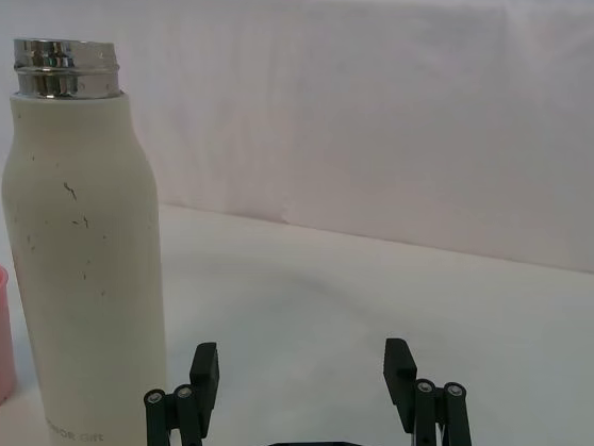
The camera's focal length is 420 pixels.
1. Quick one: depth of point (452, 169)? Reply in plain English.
Estimated at 49.0 cm.
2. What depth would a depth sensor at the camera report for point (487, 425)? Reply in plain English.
28.1 cm, roughly.
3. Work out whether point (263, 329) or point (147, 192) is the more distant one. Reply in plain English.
Point (263, 329) is further away.
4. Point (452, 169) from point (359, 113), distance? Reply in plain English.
I get 12.7 cm.
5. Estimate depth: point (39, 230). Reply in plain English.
Roughly 17.0 cm from the viewpoint.
